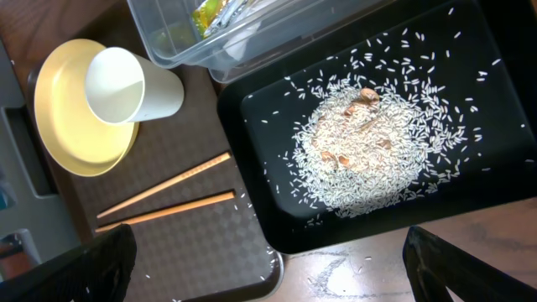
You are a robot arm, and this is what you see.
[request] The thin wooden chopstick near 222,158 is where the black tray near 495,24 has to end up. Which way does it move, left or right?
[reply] left
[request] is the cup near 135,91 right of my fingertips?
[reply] nope
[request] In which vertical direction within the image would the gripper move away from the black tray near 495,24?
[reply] down
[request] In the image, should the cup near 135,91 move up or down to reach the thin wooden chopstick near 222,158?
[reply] down
